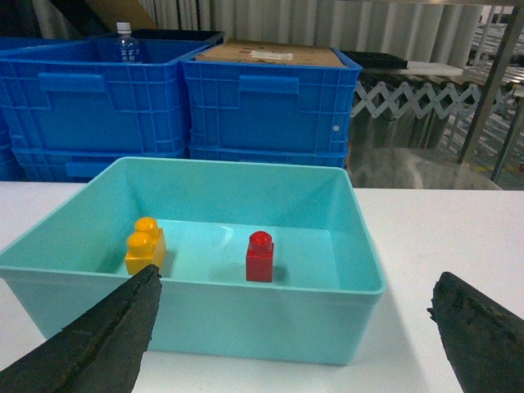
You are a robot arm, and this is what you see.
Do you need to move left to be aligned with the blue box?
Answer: yes
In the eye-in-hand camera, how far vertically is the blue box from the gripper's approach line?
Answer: 0.136 m down
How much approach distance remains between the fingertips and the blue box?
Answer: 0.104 m
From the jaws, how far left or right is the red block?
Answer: 0.023 m left
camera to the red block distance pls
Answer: 0.363 m
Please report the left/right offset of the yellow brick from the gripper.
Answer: 0.145 m left
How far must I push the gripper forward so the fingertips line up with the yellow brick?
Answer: 0.205 m
